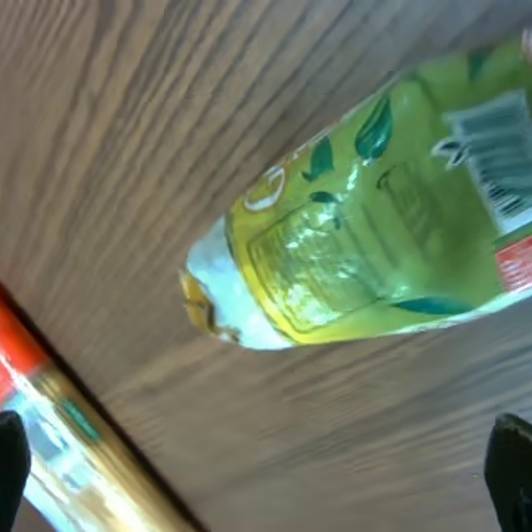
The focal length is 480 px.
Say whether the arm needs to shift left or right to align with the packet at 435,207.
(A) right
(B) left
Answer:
A
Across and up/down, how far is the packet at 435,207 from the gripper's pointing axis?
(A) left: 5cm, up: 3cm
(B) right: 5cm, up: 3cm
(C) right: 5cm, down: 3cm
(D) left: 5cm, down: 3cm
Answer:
B
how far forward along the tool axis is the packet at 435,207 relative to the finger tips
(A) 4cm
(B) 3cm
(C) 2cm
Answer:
A
